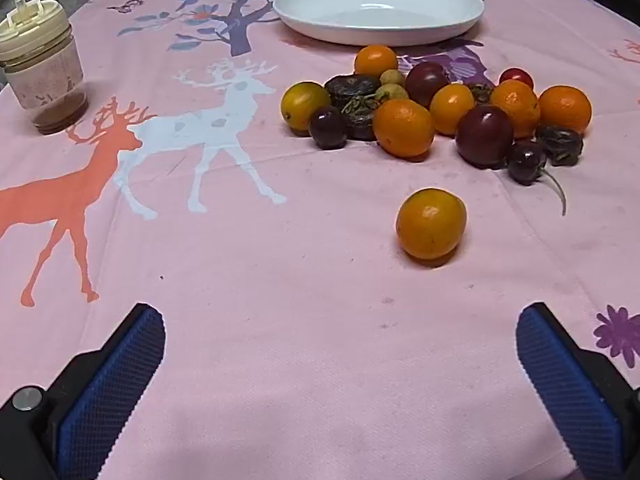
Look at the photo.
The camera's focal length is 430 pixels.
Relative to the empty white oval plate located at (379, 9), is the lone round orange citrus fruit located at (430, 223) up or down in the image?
Down.
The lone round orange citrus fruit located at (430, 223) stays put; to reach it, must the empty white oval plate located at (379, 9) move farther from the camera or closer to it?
Closer.
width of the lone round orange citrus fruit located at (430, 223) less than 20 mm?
No.
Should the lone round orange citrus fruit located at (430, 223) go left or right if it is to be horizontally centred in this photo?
Left.
